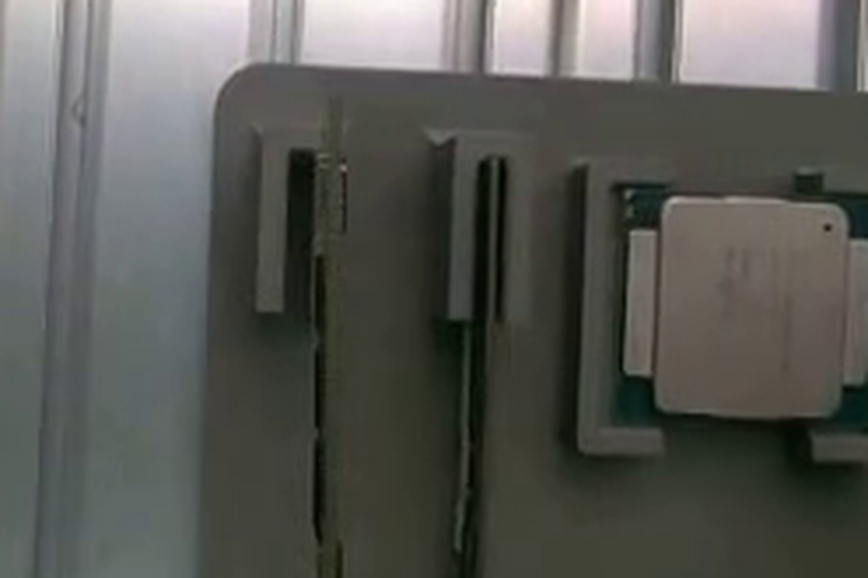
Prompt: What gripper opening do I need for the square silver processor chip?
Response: approx. 1.5 in

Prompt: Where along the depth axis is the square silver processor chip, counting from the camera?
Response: approx. 10.6 in

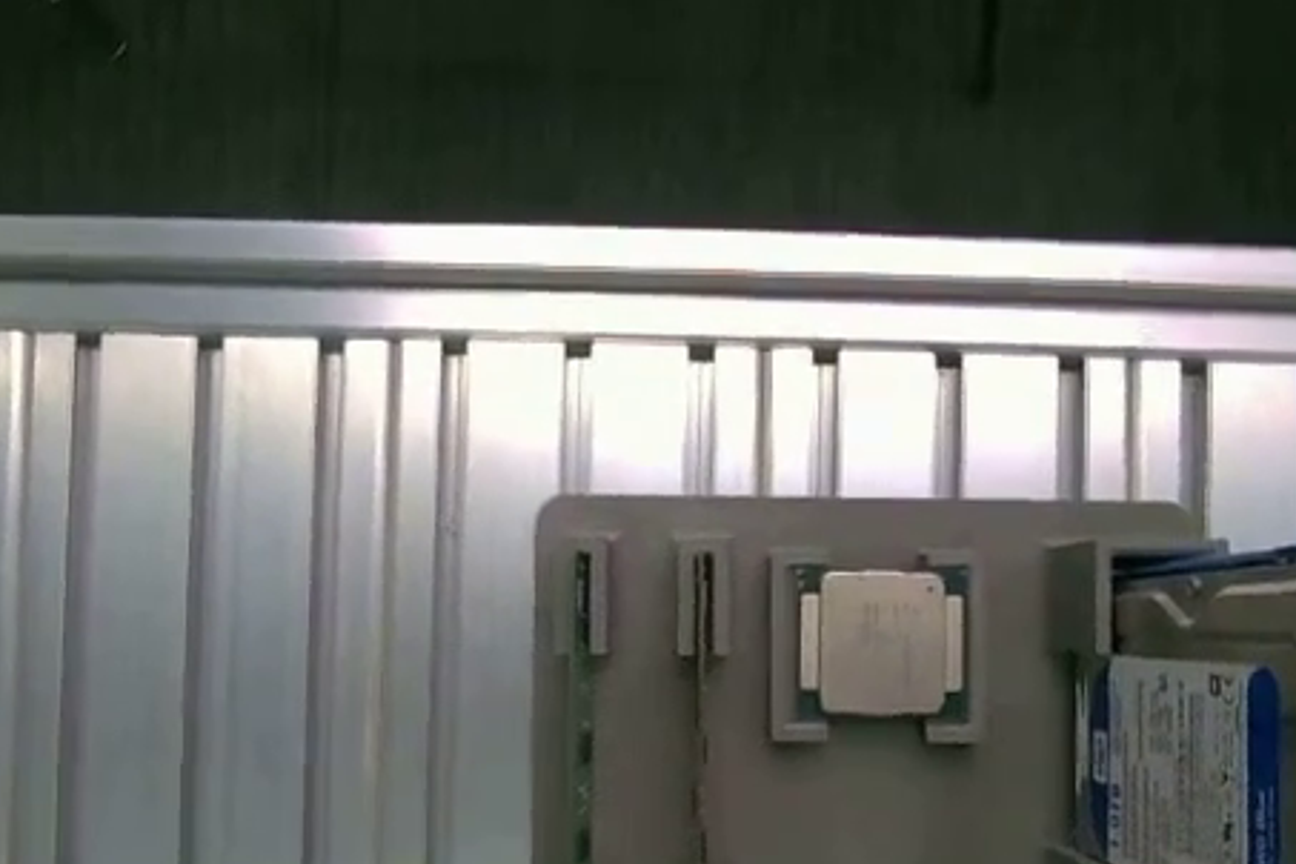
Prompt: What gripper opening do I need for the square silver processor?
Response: approx. 1.7 in

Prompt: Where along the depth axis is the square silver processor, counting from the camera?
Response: approx. 13.4 in

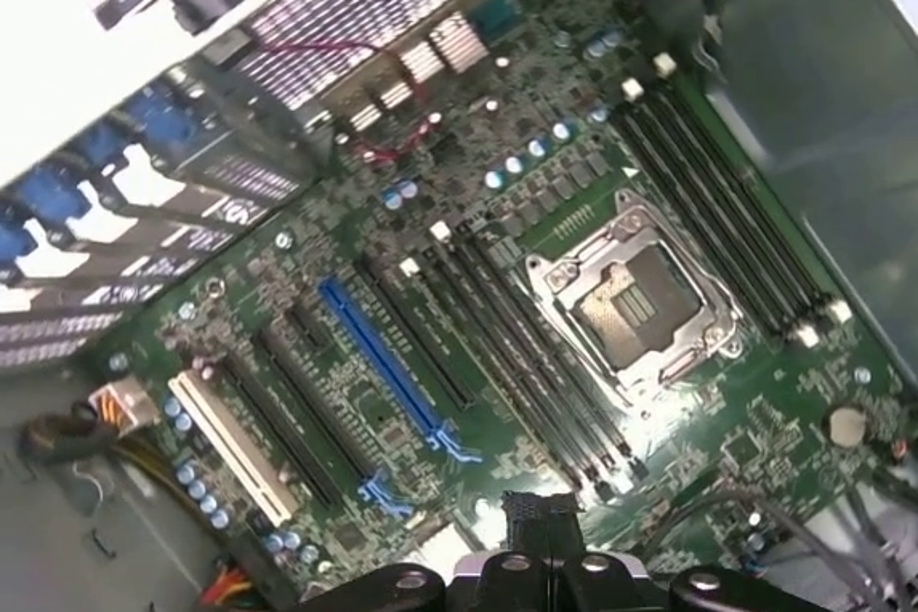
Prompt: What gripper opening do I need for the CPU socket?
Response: approx. 3.0 in

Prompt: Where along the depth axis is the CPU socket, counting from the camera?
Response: approx. 12.7 in

